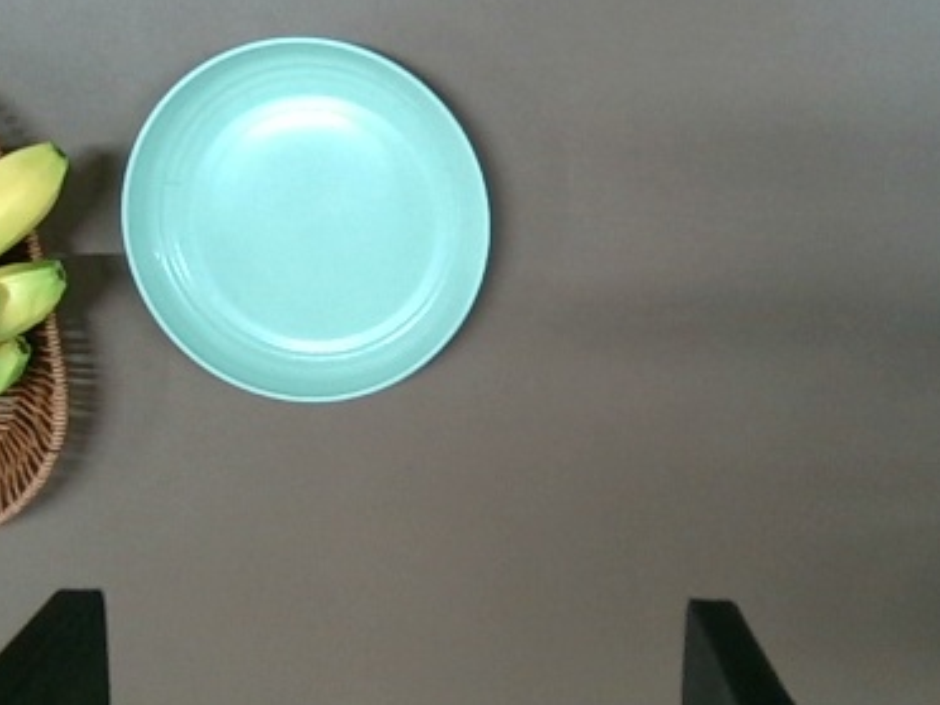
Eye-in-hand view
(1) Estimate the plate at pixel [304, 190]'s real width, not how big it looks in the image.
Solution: 7.8 inches
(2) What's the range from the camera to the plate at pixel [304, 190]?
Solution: 21.3 inches
